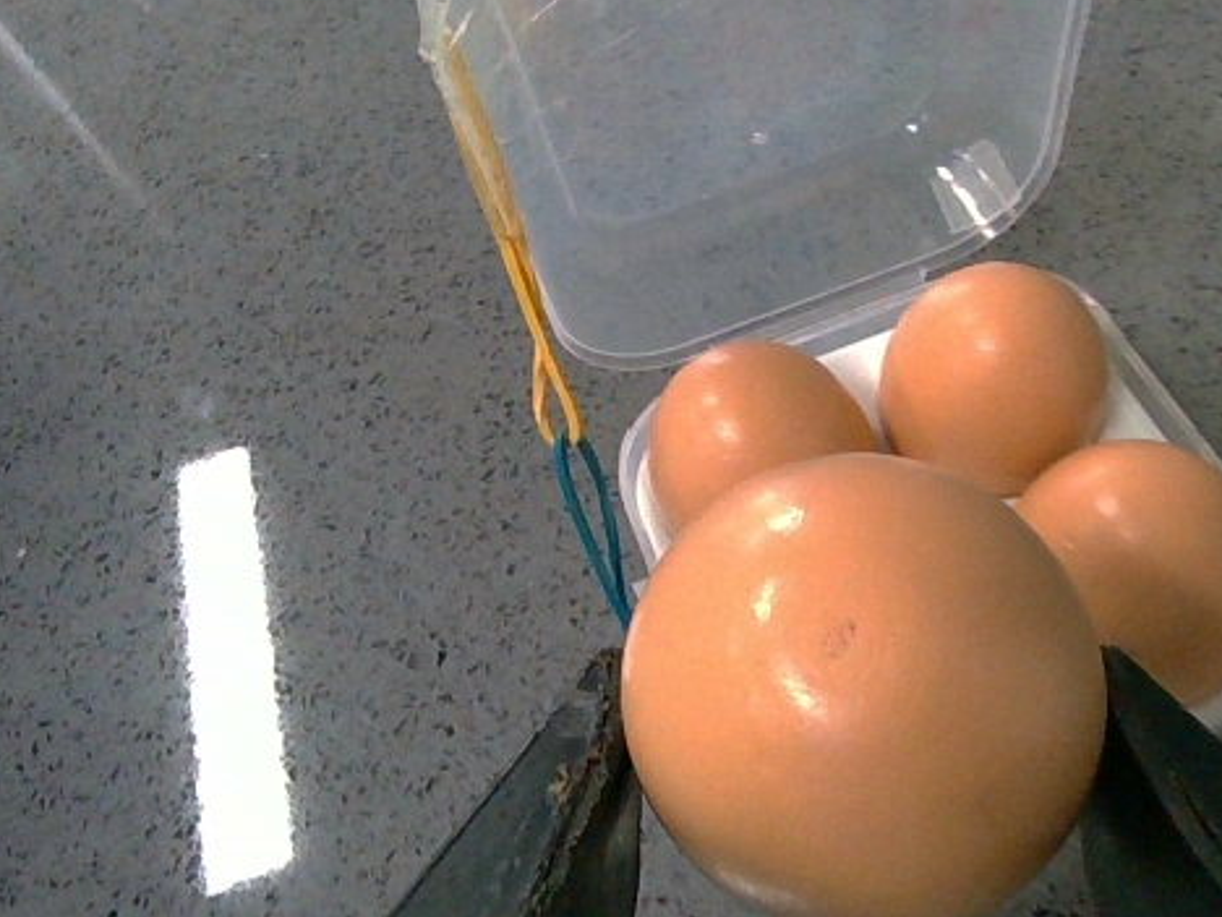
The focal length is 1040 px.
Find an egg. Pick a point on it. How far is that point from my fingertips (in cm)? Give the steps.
Where the fingertips would meet: pixel (827, 686), depth: about 10.0 cm
Egg: pixel (862, 672), depth: about 7.7 cm
Ahead = object depth - fingertip depth = 7.7 - 10.0 = -2.3 cm
Right of the fingertips: about 0.1 cm
Down from the fingertips: about -0.6 cm
Total distance = sqrt(ahead^2 + right^2 + down^2) = sqrt((-2.3)^2 + 0.1^2 + (-0.6)^2) = 2.4 cm
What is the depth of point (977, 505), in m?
0.09
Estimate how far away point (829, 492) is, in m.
0.09
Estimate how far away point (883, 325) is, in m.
0.21
